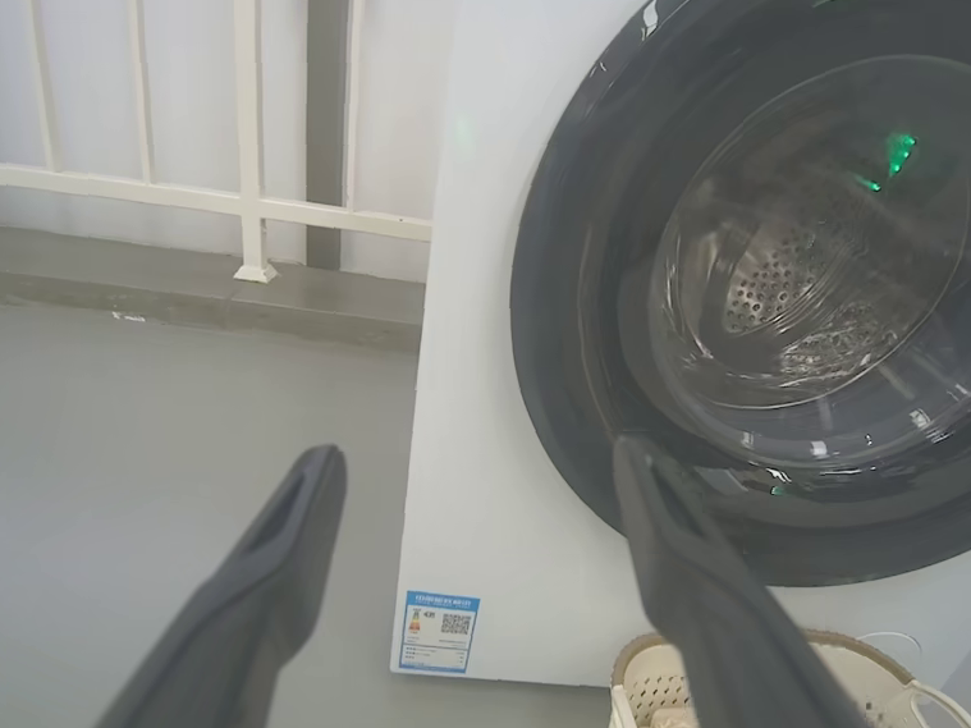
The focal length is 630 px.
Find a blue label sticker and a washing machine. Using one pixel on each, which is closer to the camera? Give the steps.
Blue label sticker: at (438, 619), depth ≈ 57.8 cm
Washing machine: at (870, 146), depth ≈ 41.9 cm
Comparison: 41.9 < 57.8
Closer to the camera: washing machine
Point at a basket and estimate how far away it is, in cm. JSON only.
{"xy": [892, 696], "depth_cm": 56.6}
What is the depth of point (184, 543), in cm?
75.4
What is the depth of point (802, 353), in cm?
51.6
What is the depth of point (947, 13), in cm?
34.6
